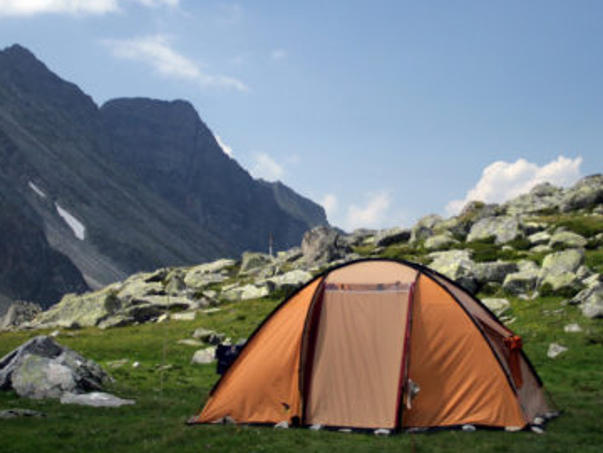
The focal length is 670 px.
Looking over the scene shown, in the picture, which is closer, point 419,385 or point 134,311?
point 419,385

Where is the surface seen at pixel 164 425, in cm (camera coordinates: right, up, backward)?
(-446, -653, -2214)

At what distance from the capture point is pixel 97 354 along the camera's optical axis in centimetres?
4740

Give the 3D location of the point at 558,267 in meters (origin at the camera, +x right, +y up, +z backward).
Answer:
(18.89, -3.03, -48.34)

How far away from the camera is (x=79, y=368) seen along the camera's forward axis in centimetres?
3087

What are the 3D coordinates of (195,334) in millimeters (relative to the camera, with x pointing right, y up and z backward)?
(-7902, -8104, -50432)

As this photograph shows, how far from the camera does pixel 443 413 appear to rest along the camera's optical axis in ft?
69.8

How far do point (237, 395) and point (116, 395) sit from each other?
9012mm

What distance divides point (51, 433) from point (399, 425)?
35.2 ft

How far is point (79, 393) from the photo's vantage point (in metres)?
28.6

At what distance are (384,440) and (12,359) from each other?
19.9 metres

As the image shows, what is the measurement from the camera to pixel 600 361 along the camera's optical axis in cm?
3359

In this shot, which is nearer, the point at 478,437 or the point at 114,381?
the point at 478,437

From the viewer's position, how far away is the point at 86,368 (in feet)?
104

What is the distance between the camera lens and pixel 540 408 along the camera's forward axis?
22.7 metres

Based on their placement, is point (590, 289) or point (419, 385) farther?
point (590, 289)

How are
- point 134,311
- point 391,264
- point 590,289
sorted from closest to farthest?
point 391,264
point 590,289
point 134,311

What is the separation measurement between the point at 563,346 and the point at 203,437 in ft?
77.4

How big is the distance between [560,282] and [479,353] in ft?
89.9

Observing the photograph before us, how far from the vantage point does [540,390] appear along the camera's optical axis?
2363 cm

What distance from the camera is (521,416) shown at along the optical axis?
20.9 metres

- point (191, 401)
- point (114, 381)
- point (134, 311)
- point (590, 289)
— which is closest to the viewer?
point (191, 401)

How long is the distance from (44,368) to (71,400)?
11.1ft
